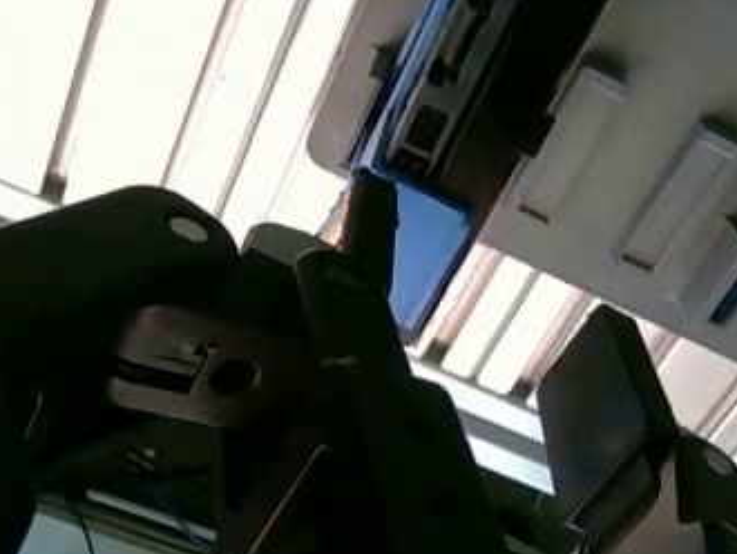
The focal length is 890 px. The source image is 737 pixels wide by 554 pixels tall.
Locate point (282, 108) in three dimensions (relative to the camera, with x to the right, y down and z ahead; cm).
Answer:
(-3.0, -5.9, 32.0)

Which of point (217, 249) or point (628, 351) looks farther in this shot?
point (628, 351)

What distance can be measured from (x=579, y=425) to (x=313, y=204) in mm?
208

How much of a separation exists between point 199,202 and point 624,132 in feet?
0.51

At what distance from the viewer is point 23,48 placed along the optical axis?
1.045 ft

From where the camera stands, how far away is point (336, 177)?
1.081 ft

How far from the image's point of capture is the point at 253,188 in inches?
13.15

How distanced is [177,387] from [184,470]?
4.159 feet

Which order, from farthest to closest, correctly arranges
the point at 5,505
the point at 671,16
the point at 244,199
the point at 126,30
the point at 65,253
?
the point at 244,199 → the point at 126,30 → the point at 671,16 → the point at 65,253 → the point at 5,505

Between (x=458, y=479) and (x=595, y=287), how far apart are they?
0.851 ft

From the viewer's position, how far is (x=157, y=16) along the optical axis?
310 mm

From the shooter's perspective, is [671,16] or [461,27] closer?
[461,27]

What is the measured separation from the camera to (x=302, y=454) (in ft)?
0.31

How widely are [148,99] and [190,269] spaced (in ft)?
0.77

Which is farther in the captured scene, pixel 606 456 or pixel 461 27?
pixel 461 27

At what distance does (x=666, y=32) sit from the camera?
28.8 centimetres

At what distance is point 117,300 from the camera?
0.315 feet

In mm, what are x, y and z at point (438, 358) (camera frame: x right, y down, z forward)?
(29, 34, 361)

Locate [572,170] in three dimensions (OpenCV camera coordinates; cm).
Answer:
(7.1, -3.6, 30.5)

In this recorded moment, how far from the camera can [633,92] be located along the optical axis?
296mm

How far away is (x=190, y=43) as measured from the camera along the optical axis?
0.31m

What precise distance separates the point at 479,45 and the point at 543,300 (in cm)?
20.2

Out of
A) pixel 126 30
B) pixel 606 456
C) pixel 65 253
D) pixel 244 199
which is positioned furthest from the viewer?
pixel 244 199
